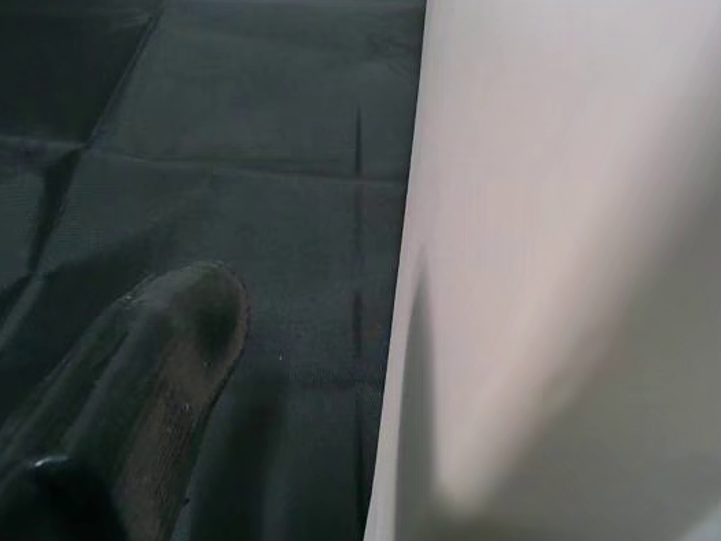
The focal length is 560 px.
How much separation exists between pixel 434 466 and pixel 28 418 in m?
0.048

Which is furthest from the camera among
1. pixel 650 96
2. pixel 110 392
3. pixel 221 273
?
pixel 221 273

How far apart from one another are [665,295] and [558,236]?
0.011 metres

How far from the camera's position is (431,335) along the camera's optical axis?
97 millimetres

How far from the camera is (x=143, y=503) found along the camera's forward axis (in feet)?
0.217

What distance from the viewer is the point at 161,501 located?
0.070 meters

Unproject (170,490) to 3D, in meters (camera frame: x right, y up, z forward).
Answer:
(-0.024, -0.028, 0.072)

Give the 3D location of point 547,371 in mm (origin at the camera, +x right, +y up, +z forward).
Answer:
(19, -10, 55)

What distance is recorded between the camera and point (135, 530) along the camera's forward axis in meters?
0.065

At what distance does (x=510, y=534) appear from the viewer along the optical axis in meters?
0.070

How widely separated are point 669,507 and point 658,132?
4.7 centimetres

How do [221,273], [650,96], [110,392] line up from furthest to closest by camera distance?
[221,273] → [110,392] → [650,96]

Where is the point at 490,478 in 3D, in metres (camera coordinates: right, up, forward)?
(0.015, -0.024, 0.065)

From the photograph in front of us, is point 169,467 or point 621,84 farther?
point 169,467

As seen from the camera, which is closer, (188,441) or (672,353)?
(672,353)

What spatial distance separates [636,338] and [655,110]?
2.0 cm

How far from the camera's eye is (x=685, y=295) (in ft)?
0.151

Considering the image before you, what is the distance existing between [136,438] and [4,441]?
1.3 cm

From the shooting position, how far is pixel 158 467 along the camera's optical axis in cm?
6.8

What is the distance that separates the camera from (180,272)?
8.5 cm

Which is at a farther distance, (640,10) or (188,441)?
(188,441)

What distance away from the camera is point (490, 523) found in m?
0.069
